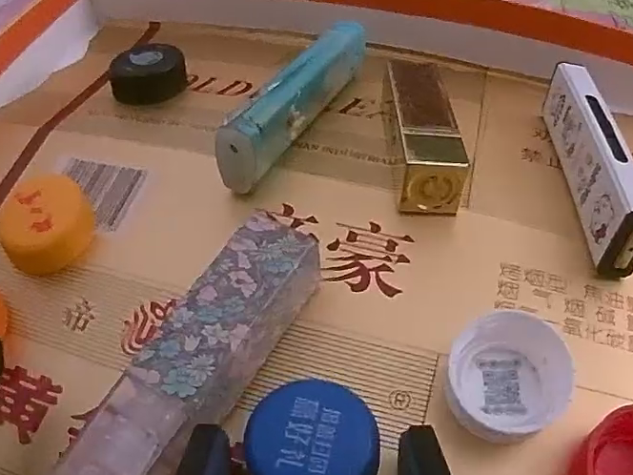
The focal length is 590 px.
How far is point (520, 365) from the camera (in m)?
0.132
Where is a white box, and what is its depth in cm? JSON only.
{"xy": [606, 184], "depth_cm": 14.8}
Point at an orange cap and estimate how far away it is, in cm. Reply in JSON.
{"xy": [45, 223], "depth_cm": 15.3}
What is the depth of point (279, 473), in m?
0.117
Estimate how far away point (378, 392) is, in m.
0.139
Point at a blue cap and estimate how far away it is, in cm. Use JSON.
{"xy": [310, 438], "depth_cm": 12.0}
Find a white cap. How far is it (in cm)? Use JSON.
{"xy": [511, 365], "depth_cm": 13.2}
